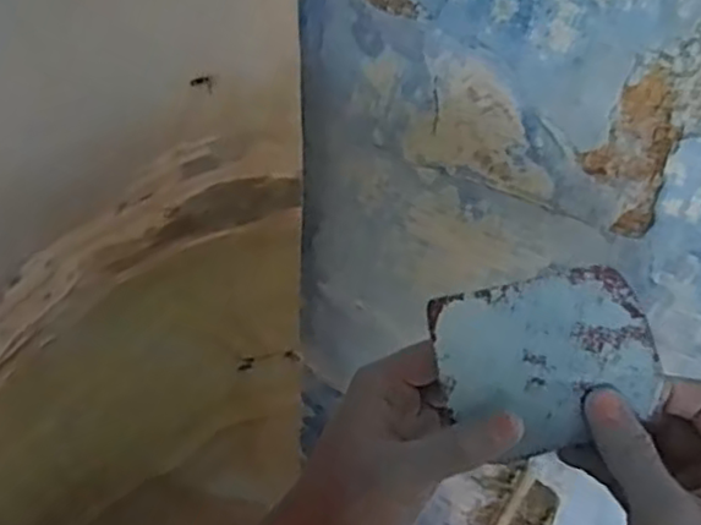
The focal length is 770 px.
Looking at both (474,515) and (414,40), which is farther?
(474,515)

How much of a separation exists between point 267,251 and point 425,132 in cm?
21.2

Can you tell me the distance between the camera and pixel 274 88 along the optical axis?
55.8 cm

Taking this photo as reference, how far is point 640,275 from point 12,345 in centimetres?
45.0

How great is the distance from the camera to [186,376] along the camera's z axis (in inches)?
31.34

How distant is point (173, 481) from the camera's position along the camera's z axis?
2.999 ft

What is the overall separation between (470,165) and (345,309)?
0.912ft

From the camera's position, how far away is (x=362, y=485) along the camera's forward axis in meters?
0.36

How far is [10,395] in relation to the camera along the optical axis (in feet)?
1.93

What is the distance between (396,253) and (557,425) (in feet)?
1.08

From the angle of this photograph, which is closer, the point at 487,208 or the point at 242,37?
the point at 242,37

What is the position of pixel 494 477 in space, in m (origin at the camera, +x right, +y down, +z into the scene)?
(0.161, 0.241, 0.875)

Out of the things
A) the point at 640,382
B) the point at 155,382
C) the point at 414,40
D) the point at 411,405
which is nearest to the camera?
the point at 640,382

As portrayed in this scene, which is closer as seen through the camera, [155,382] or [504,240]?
[504,240]

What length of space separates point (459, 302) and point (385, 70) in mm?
240

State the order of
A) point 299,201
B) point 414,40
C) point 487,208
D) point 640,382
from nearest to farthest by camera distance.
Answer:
1. point 640,382
2. point 414,40
3. point 487,208
4. point 299,201

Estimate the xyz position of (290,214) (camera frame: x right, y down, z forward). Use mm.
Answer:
(-53, -42, 672)

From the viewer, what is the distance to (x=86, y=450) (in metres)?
0.74

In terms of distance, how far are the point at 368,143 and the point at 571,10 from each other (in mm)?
211

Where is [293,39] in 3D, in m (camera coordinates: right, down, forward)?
(-0.040, -0.156, 0.531)

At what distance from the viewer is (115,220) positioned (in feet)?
1.87

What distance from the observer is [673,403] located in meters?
0.37

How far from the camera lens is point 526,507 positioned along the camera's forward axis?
881 mm
